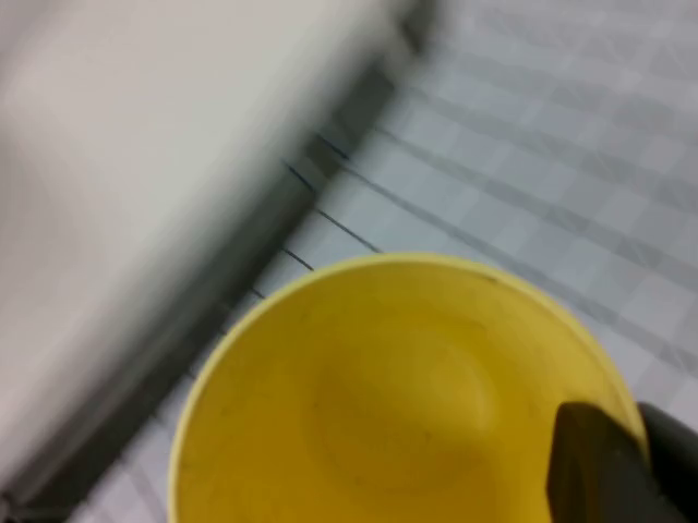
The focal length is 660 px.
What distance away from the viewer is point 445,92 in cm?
49.5

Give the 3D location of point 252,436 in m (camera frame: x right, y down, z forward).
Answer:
(-0.018, 0.034, 0.135)

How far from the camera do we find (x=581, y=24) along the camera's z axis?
18.02 inches

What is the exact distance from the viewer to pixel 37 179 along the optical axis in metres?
0.661

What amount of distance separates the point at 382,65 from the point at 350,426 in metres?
0.451

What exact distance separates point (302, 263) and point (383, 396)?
1.116 ft

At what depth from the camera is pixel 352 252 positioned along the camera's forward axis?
1.524 feet

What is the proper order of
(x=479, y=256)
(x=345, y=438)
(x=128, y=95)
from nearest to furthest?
(x=345, y=438), (x=479, y=256), (x=128, y=95)

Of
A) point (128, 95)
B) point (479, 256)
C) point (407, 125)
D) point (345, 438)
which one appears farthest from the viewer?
point (128, 95)

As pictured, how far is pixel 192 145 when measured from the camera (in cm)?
54.1

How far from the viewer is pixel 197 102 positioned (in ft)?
1.880

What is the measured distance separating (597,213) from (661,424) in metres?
0.296

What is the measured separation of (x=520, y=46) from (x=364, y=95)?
13.3cm

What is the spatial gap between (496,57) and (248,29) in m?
0.233

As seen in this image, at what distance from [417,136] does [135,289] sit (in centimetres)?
23.8

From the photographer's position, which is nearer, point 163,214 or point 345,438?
point 345,438

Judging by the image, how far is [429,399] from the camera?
15.2 cm

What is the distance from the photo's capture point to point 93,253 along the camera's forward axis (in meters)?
0.533

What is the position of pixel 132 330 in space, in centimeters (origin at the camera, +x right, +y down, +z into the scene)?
(-15.9, 4.7, 50.4)

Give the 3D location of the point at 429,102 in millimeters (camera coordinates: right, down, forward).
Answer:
(67, -126, 500)

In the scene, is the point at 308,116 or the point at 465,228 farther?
the point at 308,116

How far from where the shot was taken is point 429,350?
5.82 inches

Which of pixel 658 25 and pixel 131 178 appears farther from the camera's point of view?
pixel 131 178
